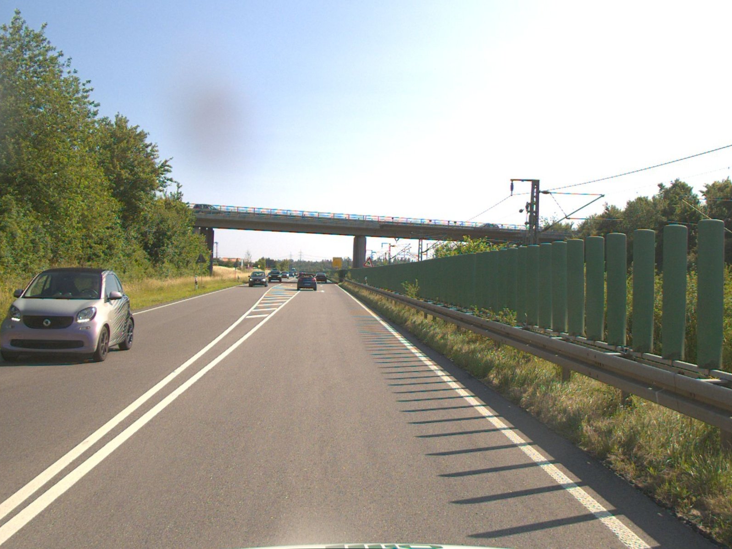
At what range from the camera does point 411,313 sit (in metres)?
25.3

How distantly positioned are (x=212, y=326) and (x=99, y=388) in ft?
37.3

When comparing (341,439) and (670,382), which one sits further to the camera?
(341,439)

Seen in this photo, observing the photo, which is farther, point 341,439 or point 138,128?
point 138,128

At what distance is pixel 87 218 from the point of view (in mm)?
36172

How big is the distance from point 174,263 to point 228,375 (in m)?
52.6

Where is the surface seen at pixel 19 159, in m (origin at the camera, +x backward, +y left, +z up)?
(-28.09, 13.36, 4.23)

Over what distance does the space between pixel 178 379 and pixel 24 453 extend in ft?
14.4

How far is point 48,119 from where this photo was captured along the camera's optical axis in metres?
27.6

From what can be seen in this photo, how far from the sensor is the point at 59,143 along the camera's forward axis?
98.7ft

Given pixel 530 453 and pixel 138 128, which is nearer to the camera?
pixel 530 453

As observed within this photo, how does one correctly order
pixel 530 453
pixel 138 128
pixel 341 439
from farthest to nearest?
pixel 138 128 > pixel 341 439 > pixel 530 453

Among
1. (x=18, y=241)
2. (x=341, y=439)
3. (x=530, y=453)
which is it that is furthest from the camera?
(x=18, y=241)

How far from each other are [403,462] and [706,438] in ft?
8.45

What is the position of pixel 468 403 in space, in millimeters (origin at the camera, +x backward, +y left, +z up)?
(-9130, -1253, -1512)

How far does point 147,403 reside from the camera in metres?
8.65

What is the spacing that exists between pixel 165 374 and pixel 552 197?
36.6m

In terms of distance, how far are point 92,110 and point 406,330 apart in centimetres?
1725

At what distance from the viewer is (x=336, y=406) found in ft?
28.4

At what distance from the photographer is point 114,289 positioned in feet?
48.6

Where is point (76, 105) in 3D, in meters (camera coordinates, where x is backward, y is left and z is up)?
(-29.78, 11.84, 6.55)

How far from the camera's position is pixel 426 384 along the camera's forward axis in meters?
10.6

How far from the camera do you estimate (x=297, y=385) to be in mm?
10201
